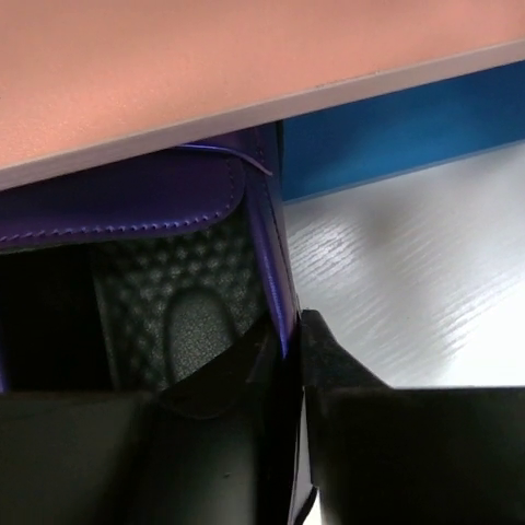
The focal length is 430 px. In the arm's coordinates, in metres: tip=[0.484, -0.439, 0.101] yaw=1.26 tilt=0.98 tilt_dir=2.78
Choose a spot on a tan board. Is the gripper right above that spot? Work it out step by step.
Tan board: at (230, 55)
Where the gripper would land: (287, 312)
Gap right in the picture ~ -0.015 m
Gap up in the picture ~ 0.052 m
Picture right, in the arm's axes = (cos(yaw), sin(yaw)) = (cos(1.26), sin(1.26)) = (0.306, 0.952)
Picture up, in the arm's axes = (-sin(yaw), cos(yaw)) = (-0.952, 0.306)
Move = gap right * picture right + gap up * picture up = -0.015 * (0.306, 0.952) + 0.052 * (-0.952, 0.306) = (-0.054, 0.002) m
Target = tip + move = (0.484, -0.439) + (-0.054, 0.002) = (0.430, -0.437) m
Length of the move = sqrt((-0.054)**2 + 0.002**2) = 0.054 m
Lined up (within 0.02 m)? 0.054 >= 0.02, so no
